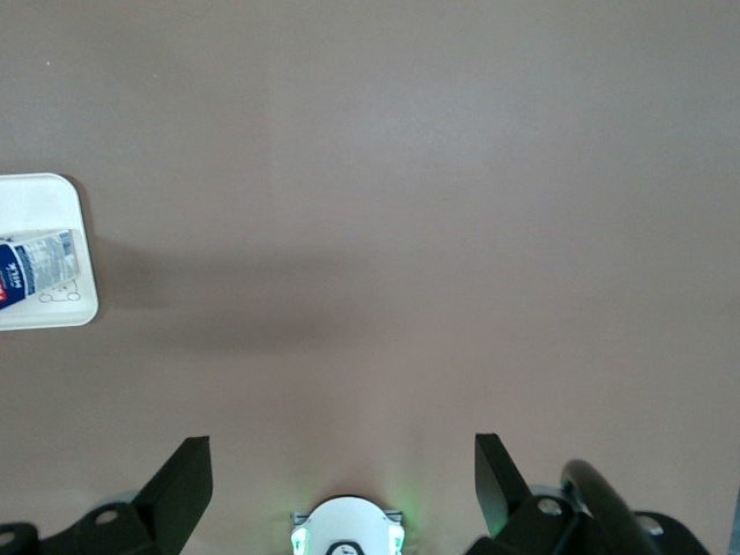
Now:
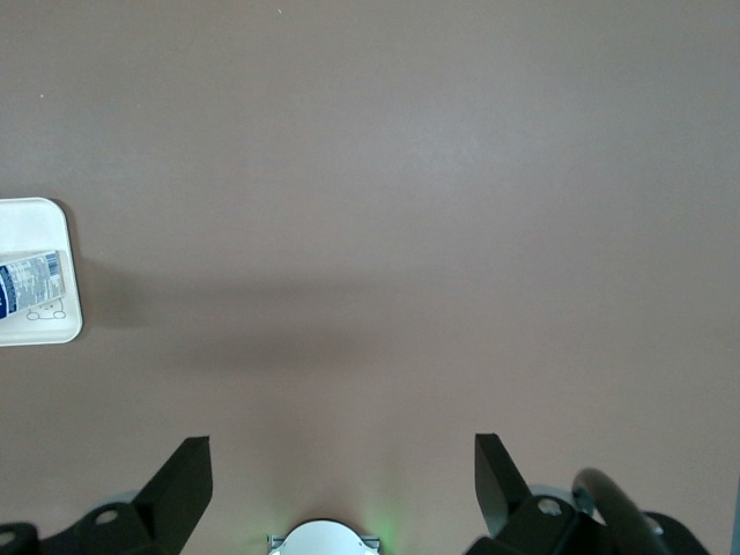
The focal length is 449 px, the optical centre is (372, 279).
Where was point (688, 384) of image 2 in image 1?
[704, 358]
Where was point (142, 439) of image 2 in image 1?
[162, 422]
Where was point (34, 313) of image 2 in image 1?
[46, 295]
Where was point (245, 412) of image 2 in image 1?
[268, 392]
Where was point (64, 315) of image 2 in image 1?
[78, 296]
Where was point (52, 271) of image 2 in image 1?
[66, 251]
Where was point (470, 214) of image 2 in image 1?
[497, 191]
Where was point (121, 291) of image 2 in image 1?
[139, 272]
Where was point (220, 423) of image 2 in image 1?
[240, 404]
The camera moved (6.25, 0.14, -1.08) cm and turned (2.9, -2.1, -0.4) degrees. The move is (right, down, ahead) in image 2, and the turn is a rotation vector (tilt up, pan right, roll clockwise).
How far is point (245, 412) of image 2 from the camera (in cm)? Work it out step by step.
Same point in image 1: (268, 392)
Lens distortion: small
Without the rotation = (268, 392) rotated by (-2.9, 2.1, 0.4) degrees = (283, 415)
Disparity in x = 283 − 245 = 38 px
Pixels from centre = 283 − 372 = -89 px
Depth = (focal length × move right − pixels from centre × move ahead) ÷ disparity = (449 × 6.25 − (-89) × (-1.08)) ÷ 38 = (2806.25 − 96.12) ÷ 38 = 2710.13 ÷ 38 = 71.3 cm
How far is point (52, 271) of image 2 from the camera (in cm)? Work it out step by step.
Same point in image 1: (66, 251)
Lens distortion: small
Without the rotation = (66, 251) rotated by (-2.9, 2.1, 0.4) degrees = (90, 272)
Disparity in x = 90 − 52 = 38 px
Pixels from centre = 90 − 372 = -282 px
Depth = (focal length × move right − pixels from centre × move ahead) ÷ disparity = (449 × 6.25 − (-282) × (-1.08)) ÷ 38 = (2806.25 − 304.56) ÷ 38 = 2501.69 ÷ 38 = 65.8 cm
